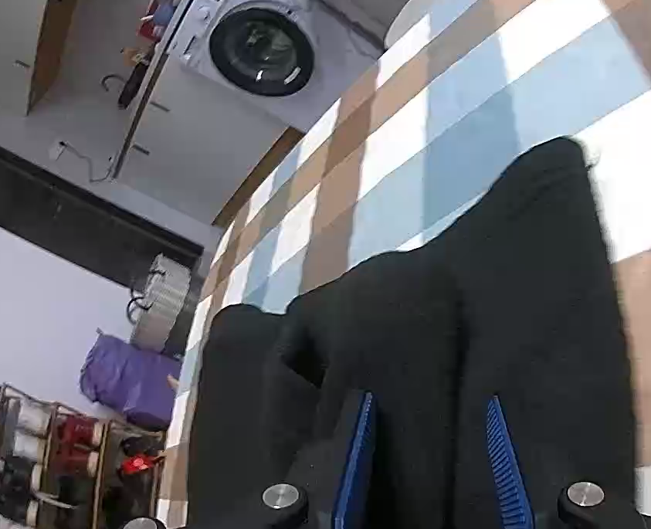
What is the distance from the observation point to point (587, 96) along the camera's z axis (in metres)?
0.166

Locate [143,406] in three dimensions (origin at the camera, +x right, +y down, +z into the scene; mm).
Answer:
(-739, 535, 1708)

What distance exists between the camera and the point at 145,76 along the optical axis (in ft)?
7.914

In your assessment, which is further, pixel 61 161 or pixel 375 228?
pixel 61 161

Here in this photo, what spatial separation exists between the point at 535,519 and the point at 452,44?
31.0 cm

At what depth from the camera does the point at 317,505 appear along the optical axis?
77 mm

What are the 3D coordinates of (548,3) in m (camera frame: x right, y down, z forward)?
(0.119, -0.154, 0.219)

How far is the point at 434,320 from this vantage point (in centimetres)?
15.6

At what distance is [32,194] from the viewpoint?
111.70 inches

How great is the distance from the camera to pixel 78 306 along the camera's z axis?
6.620ft

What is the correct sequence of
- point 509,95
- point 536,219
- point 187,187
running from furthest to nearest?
point 187,187
point 509,95
point 536,219

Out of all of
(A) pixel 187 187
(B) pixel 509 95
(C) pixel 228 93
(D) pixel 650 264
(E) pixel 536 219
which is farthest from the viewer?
(A) pixel 187 187

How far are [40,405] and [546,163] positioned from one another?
6.504 feet

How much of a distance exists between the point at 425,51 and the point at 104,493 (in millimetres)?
1908

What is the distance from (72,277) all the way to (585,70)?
2328mm

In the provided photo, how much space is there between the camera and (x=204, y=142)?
9.148 ft

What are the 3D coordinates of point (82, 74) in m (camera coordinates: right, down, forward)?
(-1.828, -1.361, 2.910)

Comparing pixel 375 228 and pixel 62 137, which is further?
pixel 62 137

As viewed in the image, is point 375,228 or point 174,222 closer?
point 375,228

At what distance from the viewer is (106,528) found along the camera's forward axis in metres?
1.520

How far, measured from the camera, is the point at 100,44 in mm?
2707

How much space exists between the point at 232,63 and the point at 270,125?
1.687 ft

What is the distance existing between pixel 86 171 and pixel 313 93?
188.8cm
